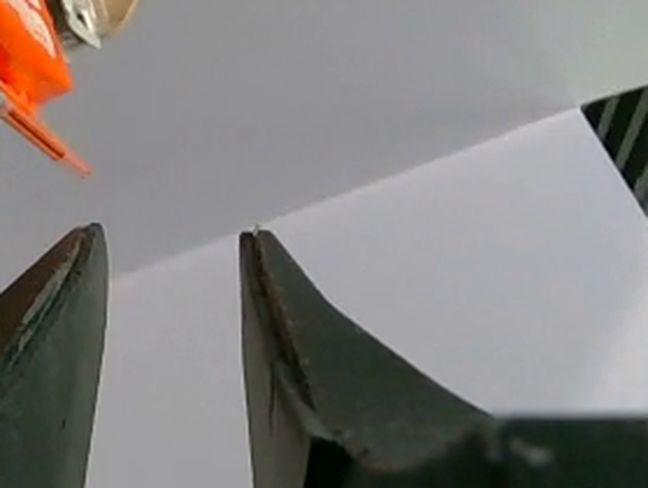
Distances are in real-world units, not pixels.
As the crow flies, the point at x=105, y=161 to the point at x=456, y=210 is 0.438 meters.
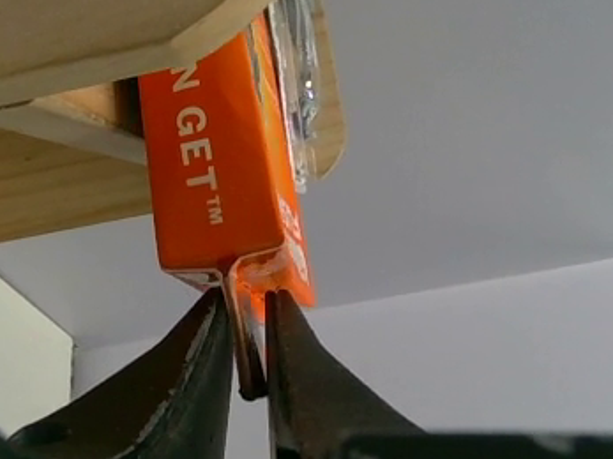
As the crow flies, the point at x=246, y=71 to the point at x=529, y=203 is 0.815 meters.
